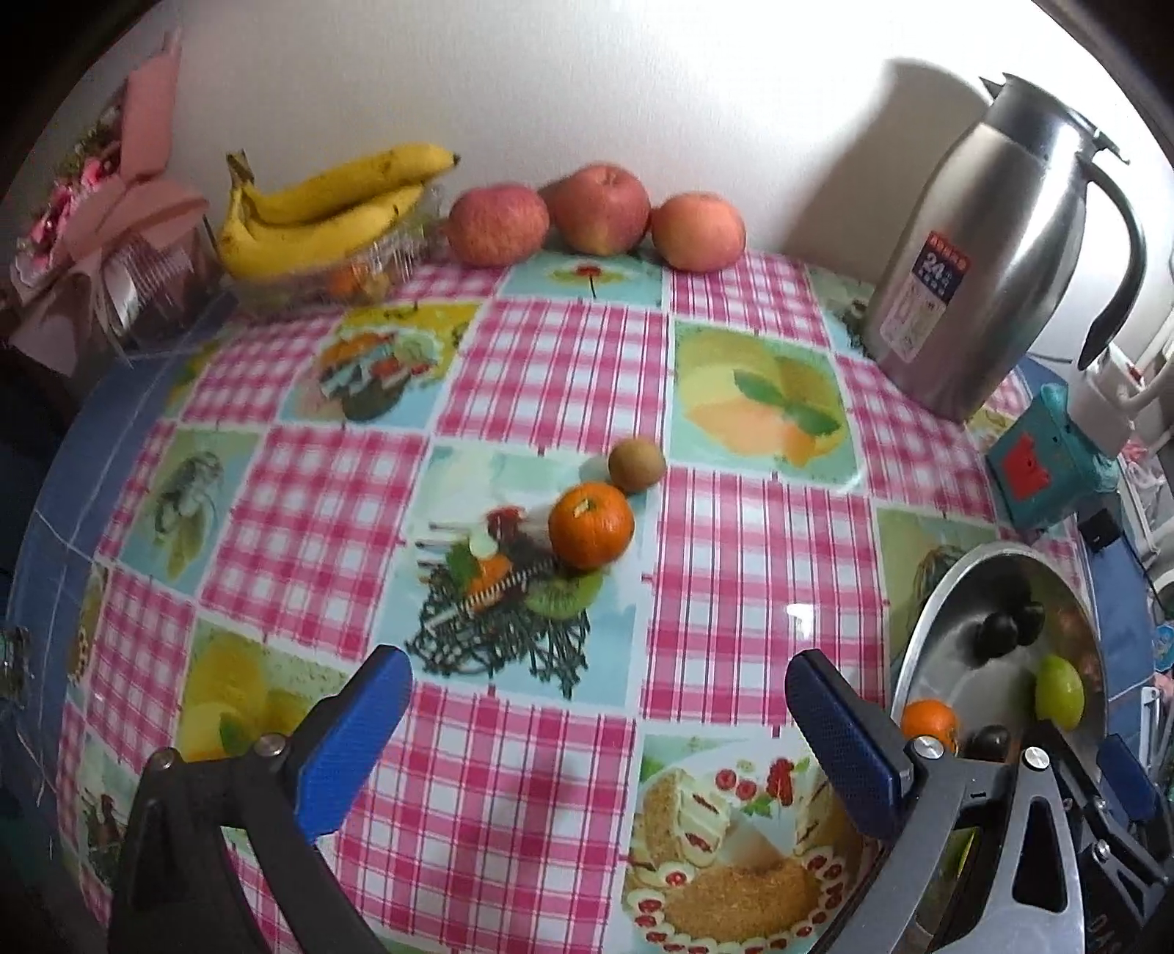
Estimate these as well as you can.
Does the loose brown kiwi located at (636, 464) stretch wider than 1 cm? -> yes
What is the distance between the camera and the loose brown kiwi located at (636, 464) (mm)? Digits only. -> 204
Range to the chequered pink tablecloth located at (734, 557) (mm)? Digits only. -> 205
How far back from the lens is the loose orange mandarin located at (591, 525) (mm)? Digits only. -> 180
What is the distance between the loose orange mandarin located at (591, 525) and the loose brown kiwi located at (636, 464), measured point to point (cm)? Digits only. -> 4.2
